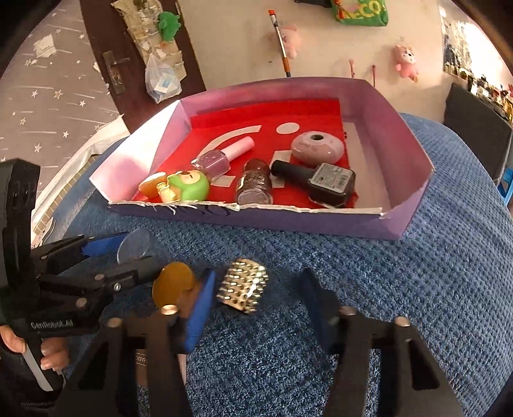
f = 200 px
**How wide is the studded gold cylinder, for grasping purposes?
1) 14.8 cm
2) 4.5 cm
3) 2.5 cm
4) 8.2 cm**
3) 2.5 cm

